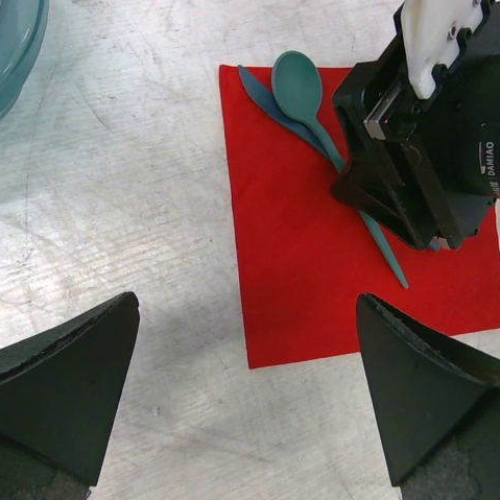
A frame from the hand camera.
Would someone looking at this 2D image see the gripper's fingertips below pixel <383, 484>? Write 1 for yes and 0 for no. 0.
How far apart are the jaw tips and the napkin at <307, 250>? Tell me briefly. Close to 131 mm.
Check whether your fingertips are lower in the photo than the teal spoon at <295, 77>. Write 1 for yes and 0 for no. 1.
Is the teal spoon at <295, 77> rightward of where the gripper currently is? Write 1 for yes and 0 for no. 1
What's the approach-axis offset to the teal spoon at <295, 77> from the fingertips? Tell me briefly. Looks like 186 mm.
